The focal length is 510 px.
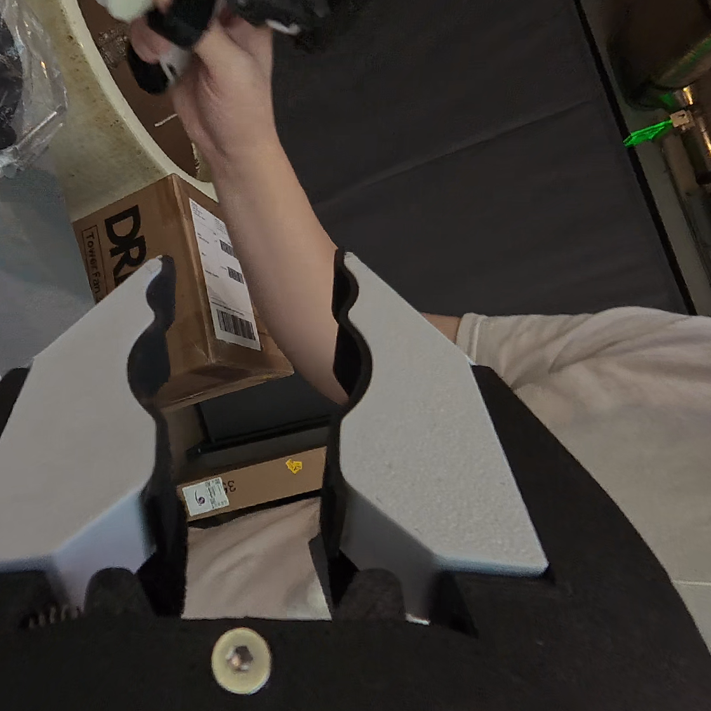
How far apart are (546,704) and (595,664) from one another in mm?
10

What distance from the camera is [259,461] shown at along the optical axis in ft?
5.946

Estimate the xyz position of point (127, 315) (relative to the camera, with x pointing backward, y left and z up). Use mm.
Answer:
(-99, 48, 8)

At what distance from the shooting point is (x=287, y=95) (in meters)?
1.816

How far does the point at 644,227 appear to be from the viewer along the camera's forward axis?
174.1cm

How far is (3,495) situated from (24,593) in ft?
0.050

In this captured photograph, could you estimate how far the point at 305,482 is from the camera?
5.874 feet

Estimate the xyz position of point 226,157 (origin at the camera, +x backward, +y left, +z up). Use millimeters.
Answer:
(-316, 87, 132)

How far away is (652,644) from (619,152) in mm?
1932

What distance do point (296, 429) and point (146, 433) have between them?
194.0cm

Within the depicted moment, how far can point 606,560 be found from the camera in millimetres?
72

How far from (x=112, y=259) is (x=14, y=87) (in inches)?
8.30

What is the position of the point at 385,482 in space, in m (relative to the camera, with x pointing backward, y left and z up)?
(-0.076, -0.003, -0.017)

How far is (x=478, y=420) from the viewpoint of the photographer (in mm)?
88

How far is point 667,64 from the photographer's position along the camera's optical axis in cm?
317.5

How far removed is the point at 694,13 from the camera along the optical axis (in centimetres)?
274.0

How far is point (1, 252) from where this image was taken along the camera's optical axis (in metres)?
0.305
